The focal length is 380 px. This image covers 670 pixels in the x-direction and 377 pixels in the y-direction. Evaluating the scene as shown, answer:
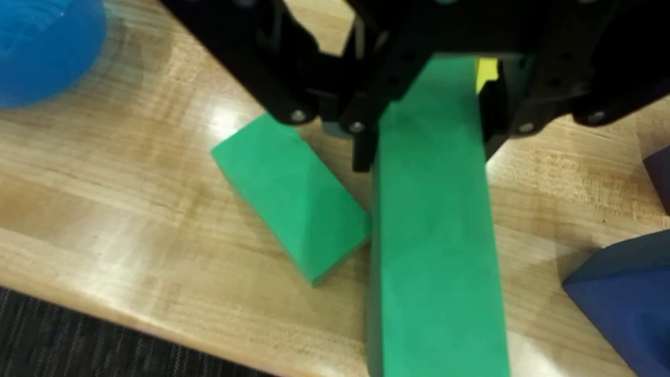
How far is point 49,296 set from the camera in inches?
6.99

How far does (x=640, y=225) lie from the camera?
196mm

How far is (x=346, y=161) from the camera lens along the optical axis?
0.20 m

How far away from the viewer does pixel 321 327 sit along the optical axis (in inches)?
6.90

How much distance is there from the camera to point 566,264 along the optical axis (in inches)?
7.45

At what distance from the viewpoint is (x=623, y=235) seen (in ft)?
0.64

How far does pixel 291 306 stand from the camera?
0.18 metres

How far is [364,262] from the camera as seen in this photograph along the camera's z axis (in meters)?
0.18
